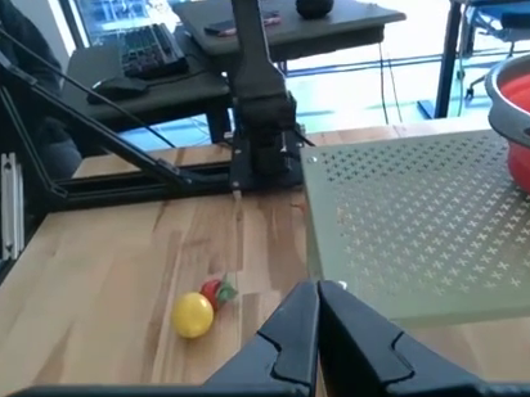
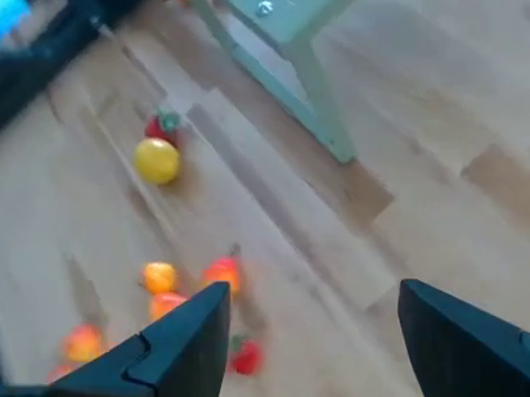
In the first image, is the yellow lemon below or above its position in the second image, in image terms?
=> Below.
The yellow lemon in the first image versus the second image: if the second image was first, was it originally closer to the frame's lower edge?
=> No.
